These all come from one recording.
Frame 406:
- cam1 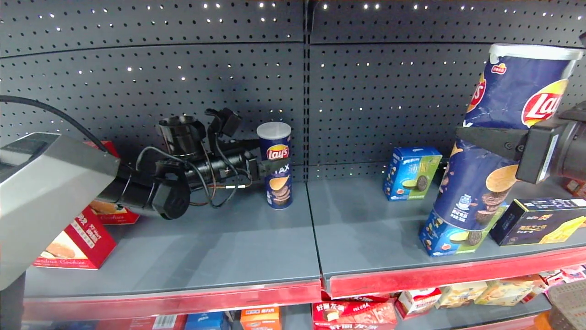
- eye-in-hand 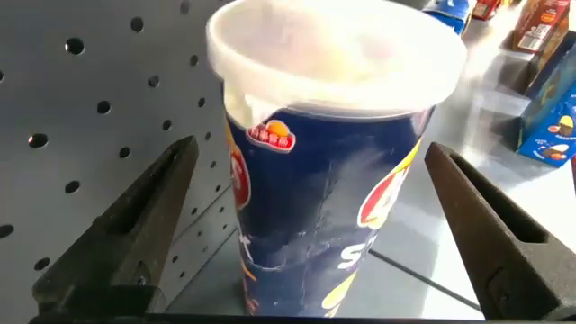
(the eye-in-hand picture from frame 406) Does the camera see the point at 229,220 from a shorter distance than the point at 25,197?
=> No
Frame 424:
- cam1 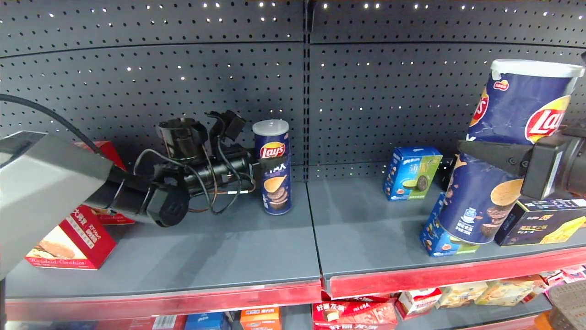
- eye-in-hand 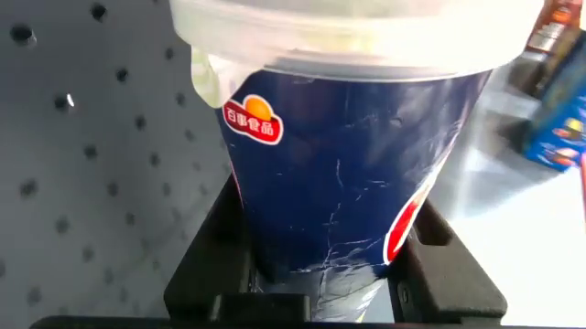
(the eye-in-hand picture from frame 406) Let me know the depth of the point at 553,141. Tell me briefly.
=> Depth: 33.4 cm.
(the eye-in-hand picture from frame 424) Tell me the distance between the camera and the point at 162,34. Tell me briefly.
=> Close to 12.7 cm.
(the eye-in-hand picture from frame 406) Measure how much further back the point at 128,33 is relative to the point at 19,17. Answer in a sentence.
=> The point at 128,33 is 2.8 cm farther back.
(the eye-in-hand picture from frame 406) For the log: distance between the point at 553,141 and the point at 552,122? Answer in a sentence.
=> They're about 2.5 cm apart.
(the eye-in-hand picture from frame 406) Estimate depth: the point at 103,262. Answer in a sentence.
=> It's 6.9 cm away.
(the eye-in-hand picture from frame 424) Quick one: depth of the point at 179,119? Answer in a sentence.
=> The point at 179,119 sits about 15.8 cm away.
